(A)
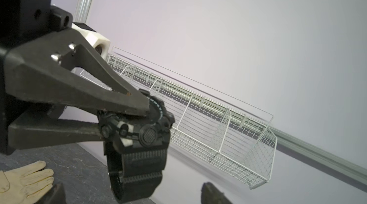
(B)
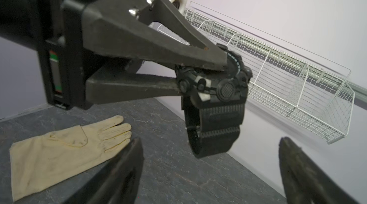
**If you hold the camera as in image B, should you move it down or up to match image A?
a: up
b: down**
a

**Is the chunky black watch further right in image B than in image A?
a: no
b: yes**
b

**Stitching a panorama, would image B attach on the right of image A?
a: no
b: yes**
a

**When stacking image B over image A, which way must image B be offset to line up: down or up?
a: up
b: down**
b

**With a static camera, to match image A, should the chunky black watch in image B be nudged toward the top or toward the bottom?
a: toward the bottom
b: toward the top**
a

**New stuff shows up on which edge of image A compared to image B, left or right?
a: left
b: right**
b

